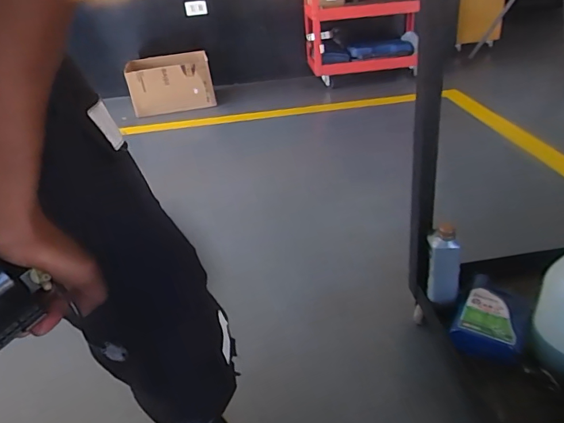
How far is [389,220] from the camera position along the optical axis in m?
1.921

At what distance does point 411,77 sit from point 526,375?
1.999m

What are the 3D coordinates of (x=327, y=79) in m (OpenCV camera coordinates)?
(0.263, -0.763, 2.504)

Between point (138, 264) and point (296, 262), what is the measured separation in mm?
1878

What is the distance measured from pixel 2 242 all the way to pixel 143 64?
2262 millimetres

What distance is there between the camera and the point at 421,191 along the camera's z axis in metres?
0.866

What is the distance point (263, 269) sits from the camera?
97.88 inches

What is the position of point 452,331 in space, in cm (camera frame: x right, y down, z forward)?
(34.7, 24.4, 87.4)

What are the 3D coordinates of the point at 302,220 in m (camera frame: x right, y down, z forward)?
(0.113, 0.052, 2.403)

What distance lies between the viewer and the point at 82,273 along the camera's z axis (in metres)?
0.377

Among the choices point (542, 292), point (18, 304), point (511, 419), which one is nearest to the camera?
point (18, 304)

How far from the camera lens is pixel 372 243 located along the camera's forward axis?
6.558 ft

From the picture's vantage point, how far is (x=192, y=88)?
7.651 feet

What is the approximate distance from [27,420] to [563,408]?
94.6cm

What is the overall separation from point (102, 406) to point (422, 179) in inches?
29.75

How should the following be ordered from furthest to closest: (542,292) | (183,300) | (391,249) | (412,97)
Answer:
1. (391,249)
2. (412,97)
3. (542,292)
4. (183,300)

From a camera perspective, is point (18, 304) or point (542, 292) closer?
point (18, 304)

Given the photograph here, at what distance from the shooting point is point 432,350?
96.9 centimetres

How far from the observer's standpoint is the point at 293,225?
2.430 m

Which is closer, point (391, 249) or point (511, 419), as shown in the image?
point (511, 419)

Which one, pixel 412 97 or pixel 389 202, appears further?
pixel 389 202

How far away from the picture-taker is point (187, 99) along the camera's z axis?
2399 millimetres

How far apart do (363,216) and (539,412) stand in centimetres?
141.7
